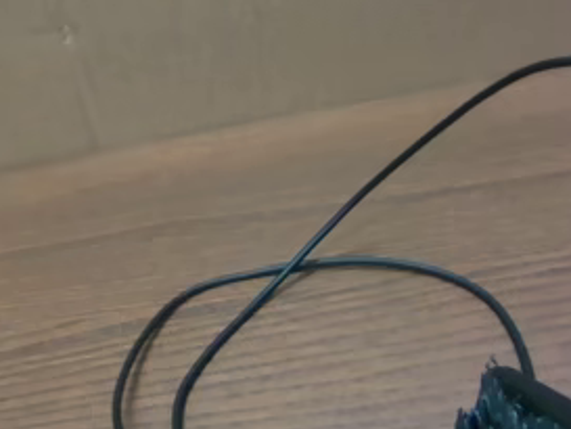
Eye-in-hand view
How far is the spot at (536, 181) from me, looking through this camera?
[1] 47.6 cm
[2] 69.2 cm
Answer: [1] 47.6 cm
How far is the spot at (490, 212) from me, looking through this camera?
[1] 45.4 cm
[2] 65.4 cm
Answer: [1] 45.4 cm
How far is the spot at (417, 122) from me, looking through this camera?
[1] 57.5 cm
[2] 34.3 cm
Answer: [1] 57.5 cm
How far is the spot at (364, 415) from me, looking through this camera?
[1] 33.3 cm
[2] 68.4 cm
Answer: [1] 33.3 cm
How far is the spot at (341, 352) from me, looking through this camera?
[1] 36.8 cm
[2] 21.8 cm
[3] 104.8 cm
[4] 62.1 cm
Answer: [1] 36.8 cm
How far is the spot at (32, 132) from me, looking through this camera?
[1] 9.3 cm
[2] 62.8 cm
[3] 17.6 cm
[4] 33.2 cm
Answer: [2] 62.8 cm
